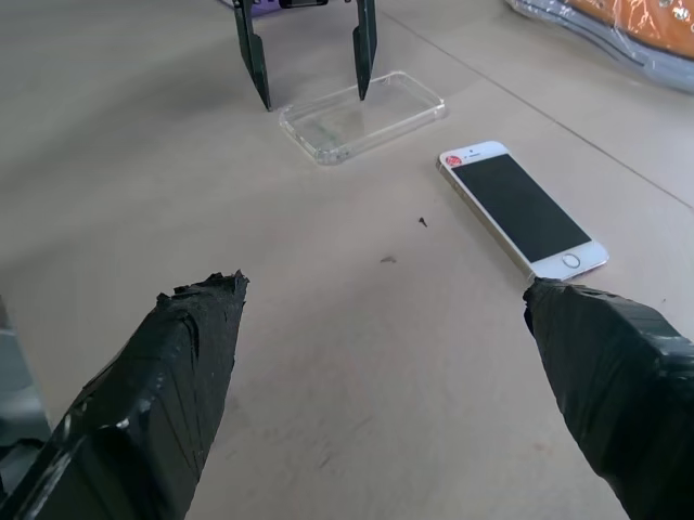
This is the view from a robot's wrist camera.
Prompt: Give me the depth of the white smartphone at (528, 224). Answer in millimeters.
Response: Approximately 269 mm.

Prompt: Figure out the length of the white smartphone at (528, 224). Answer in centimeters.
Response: Roughly 12.2 cm.

